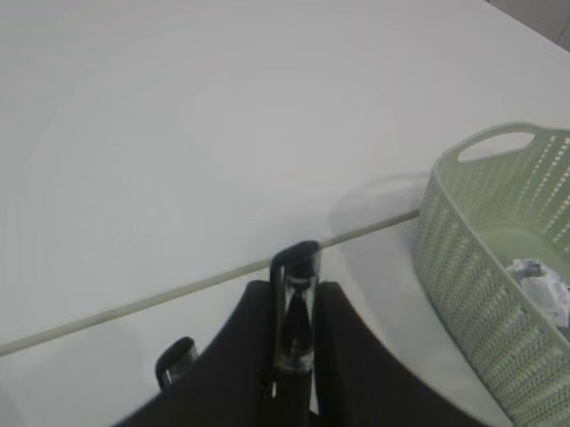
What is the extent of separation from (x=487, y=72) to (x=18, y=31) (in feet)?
1.82

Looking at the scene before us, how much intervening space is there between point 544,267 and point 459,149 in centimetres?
8.6

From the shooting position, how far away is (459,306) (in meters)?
0.26

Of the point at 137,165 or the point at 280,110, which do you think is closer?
the point at 137,165

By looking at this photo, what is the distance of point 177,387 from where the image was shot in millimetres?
72

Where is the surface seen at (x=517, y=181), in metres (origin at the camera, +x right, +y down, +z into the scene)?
(0.176, -0.013, 0.334)

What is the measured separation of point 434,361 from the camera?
28.0 cm

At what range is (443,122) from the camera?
0.46 metres

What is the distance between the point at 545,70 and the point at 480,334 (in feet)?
1.49

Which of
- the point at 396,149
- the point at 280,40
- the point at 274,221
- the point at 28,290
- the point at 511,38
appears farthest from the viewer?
the point at 511,38

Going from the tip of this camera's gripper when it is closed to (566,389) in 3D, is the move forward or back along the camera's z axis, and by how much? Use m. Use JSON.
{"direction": "forward", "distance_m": 0.078}

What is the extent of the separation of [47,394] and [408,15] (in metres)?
0.62

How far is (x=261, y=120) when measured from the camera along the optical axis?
433mm

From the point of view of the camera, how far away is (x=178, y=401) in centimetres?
6.7

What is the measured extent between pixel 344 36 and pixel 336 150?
23.3cm

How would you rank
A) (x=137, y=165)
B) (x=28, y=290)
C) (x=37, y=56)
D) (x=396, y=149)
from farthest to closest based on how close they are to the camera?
1. (x=37, y=56)
2. (x=396, y=149)
3. (x=137, y=165)
4. (x=28, y=290)

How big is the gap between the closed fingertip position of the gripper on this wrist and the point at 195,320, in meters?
0.18

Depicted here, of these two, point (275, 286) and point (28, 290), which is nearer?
point (275, 286)

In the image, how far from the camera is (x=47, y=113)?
408 millimetres

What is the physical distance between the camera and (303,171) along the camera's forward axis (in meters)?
0.39

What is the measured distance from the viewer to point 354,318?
9.7cm

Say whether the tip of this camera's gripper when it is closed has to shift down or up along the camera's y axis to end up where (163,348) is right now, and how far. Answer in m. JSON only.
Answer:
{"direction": "down", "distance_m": 0.059}

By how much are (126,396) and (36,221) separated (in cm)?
15.2

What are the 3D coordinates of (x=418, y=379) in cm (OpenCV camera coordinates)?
(2.2, 3.1, 7.5)

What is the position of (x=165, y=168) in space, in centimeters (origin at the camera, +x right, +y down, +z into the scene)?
(-10.2, -2.6, 37.4)

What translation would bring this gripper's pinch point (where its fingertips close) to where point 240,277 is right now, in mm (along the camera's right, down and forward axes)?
(-33, 24, 187)

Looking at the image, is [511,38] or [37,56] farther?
[511,38]
